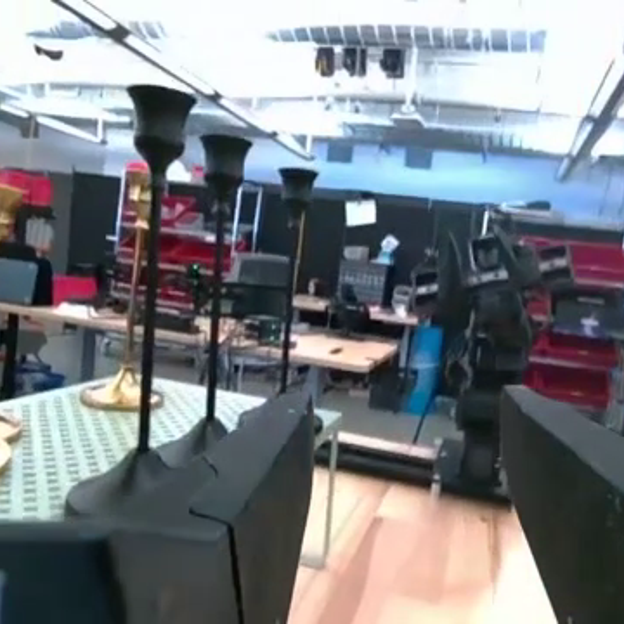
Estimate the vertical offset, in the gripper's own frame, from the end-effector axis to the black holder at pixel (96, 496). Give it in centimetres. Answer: 11.2 cm down
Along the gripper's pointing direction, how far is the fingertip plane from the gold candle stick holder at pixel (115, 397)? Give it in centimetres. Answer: 31.0 cm
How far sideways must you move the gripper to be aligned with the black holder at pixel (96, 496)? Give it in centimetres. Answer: 13.4 cm to the left
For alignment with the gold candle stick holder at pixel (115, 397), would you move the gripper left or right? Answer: Left
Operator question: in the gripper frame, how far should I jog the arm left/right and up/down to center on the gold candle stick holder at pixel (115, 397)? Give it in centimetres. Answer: 21.1 cm to the left, 16.2 cm down
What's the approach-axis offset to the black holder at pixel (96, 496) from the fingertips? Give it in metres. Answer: 0.119 m
